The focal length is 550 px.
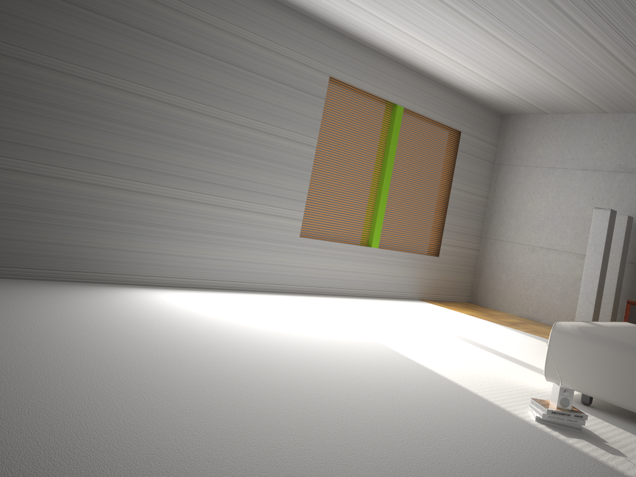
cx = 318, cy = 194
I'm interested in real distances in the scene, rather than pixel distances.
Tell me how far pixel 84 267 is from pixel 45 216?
56cm

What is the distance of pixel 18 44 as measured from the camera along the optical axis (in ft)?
14.2

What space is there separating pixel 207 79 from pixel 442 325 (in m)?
3.67

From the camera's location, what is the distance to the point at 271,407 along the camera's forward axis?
8.84ft

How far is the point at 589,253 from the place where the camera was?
22.4 feet

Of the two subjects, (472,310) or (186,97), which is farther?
(472,310)

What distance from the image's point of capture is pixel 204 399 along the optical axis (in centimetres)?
264

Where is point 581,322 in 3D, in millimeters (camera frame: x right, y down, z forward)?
(2048, 997, 4275)

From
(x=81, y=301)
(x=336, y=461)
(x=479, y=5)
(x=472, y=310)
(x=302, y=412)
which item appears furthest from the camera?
(x=472, y=310)

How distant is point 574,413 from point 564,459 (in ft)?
1.91

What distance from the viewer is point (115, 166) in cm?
491

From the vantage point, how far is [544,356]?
541 centimetres

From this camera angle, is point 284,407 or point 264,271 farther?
point 264,271

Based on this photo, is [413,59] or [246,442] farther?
[413,59]

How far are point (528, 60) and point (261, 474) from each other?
18.5 ft

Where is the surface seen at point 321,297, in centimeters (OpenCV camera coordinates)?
(4, 123, 657)

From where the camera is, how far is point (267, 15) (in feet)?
19.1

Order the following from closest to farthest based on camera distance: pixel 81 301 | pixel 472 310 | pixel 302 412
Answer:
1. pixel 302 412
2. pixel 81 301
3. pixel 472 310

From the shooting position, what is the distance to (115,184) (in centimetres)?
493

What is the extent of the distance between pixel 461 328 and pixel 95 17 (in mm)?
4850

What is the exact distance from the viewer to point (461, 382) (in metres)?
3.85

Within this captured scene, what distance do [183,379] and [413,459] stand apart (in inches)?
48.5

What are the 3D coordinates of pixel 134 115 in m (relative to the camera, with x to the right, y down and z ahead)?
(-1.66, -0.72, 4.98)
